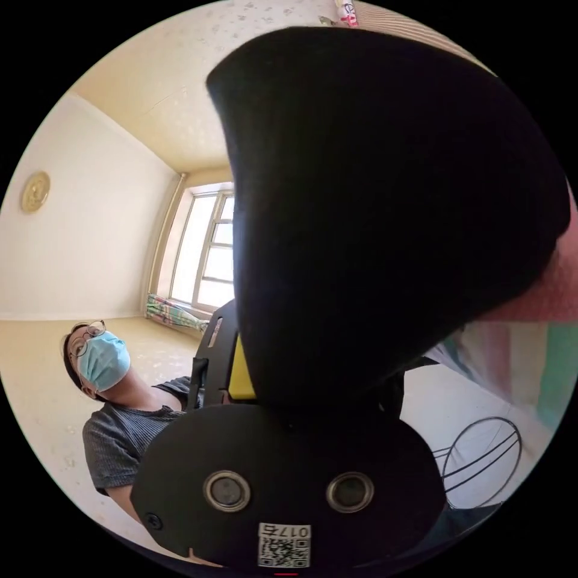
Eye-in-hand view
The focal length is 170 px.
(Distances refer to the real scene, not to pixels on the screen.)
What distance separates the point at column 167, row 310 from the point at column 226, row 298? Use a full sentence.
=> The Euclidean distance from the point at column 167, row 310 to the point at column 226, row 298 measures 0.94 m.
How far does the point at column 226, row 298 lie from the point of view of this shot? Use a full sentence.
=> The point at column 226, row 298 is at a depth of 2.26 m.
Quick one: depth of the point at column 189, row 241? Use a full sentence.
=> From the viewpoint of this photo, the point at column 189, row 241 is 2.50 m away.
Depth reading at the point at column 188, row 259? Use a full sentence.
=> In this image, the depth of the point at column 188, row 259 is roughly 2.49 m.
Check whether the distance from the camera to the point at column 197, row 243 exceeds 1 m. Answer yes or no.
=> yes
